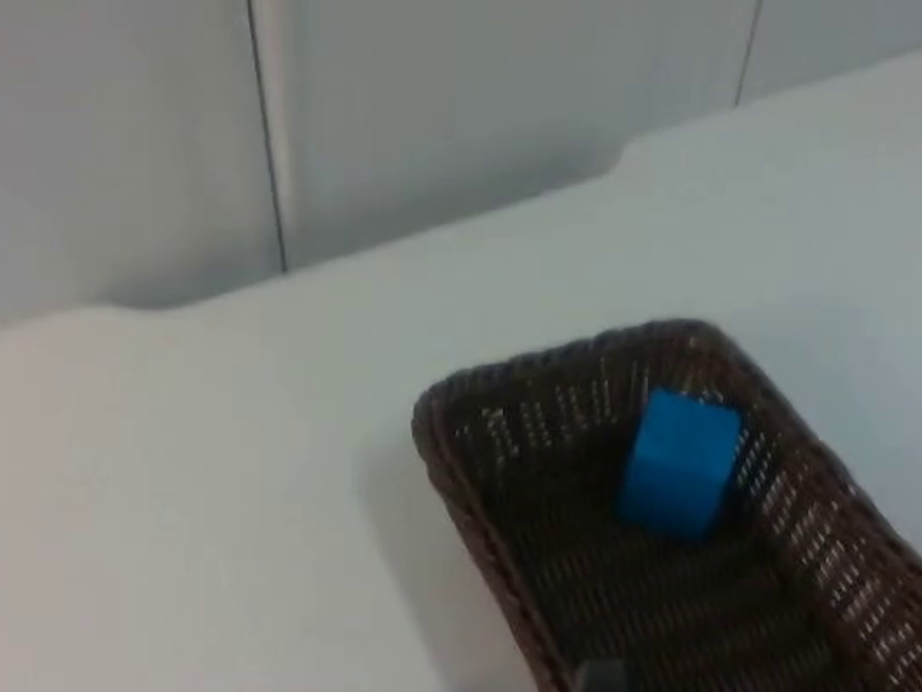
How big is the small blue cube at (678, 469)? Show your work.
Actual span ≈ 7.1 cm
Opposite edges: (661, 531), (698, 402)
Span in the image = √((698 − 661)² + (531 − 402)²) = 134 px
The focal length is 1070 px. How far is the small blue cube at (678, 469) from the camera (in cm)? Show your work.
Depth = focal length × actual span ÷ span in the image = 1070 × 7.1 ÷ 134 = 56.7 cm
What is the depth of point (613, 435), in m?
0.607
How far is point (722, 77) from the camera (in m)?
0.859
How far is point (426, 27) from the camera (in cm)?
67.1
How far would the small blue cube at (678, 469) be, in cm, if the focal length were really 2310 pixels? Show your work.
Depth = focal length × actual span ÷ span in the image = 2310 × 7.1 ÷ 134 = 122.4 cm
